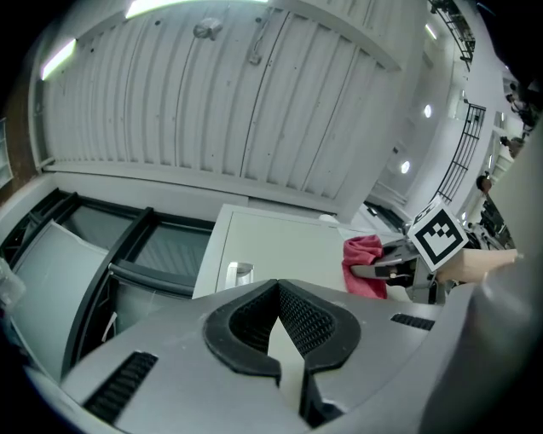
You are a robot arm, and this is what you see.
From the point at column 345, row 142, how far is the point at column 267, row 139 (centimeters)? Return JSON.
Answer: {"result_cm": 85.7}
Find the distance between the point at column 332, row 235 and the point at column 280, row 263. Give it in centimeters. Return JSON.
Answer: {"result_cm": 19.8}
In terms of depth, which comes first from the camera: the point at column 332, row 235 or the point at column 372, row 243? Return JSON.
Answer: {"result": "point at column 372, row 243"}
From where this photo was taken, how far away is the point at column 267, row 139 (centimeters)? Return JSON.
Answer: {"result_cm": 114.0}
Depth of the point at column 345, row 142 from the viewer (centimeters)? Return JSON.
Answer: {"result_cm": 118.5}
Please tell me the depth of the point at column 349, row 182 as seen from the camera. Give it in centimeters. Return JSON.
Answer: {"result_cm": 138.4}
